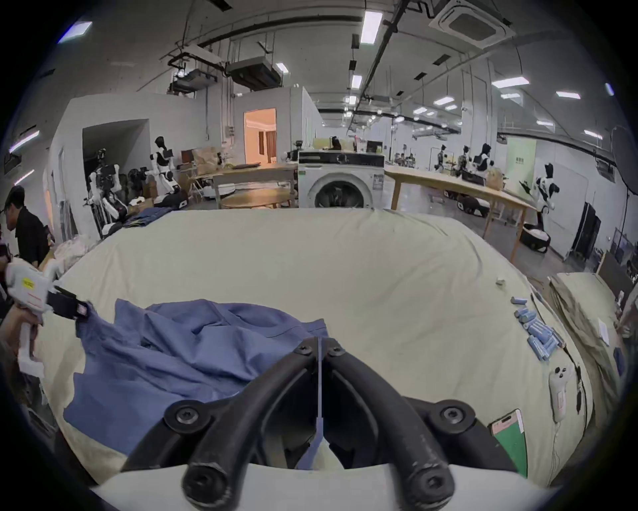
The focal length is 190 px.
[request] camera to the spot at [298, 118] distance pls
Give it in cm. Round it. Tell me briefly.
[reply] Close to 482 centimetres.
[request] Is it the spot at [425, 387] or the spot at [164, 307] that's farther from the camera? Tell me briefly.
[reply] The spot at [164, 307] sits farther back.
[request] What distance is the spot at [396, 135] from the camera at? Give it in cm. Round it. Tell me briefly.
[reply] It's 602 centimetres away.
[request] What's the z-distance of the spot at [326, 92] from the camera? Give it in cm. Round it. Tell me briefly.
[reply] The spot at [326, 92] sits about 575 centimetres away.
